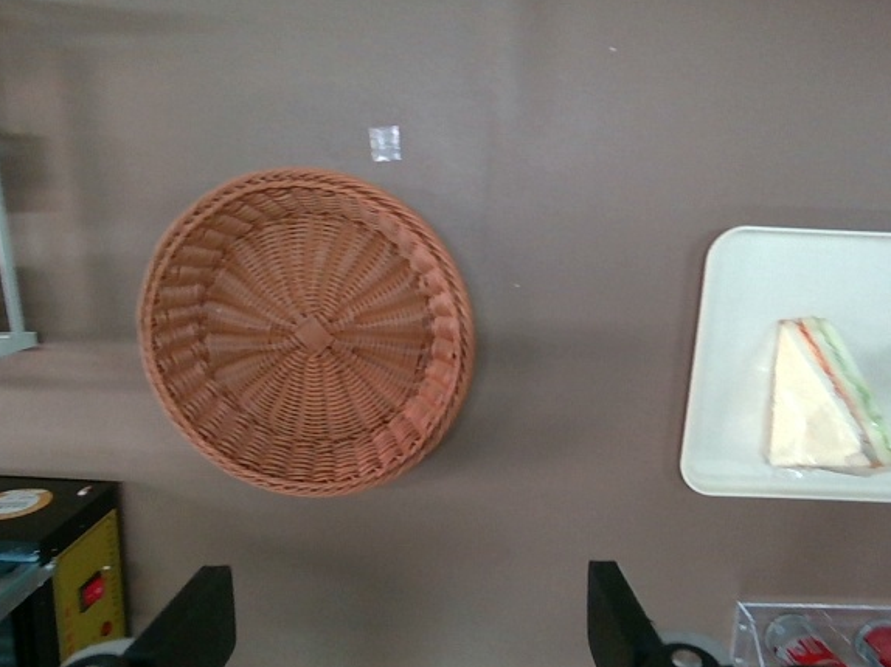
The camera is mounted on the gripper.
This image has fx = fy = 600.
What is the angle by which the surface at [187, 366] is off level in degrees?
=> 57°
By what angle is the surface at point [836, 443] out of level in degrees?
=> 83°
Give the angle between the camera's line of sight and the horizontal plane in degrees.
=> 79°
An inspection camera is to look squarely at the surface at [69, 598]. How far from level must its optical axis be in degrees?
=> 4°
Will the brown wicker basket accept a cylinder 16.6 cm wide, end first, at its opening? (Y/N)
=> Y
